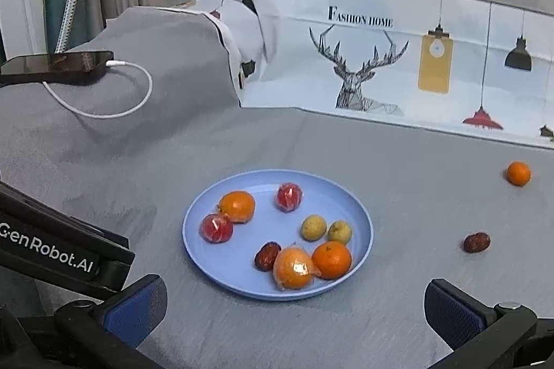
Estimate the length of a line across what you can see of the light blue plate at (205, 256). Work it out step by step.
Real span ≈ 19.9 cm
Opposite edges: (181, 229), (373, 241)
Apparent span = √((373 - 181)² + (241 - 229)²) = 192 px
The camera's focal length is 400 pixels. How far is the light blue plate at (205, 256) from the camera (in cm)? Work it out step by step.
Depth = focal length · real span / apparent span = 400 · 19.9 / 192 = 41.5 cm
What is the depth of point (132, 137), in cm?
44.9
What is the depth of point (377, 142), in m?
0.611
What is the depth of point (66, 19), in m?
0.714
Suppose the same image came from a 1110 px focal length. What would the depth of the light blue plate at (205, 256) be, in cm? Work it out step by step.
Depth = focal length · real span / apparent span = 1110 · 19.9 / 192 = 115.0 cm
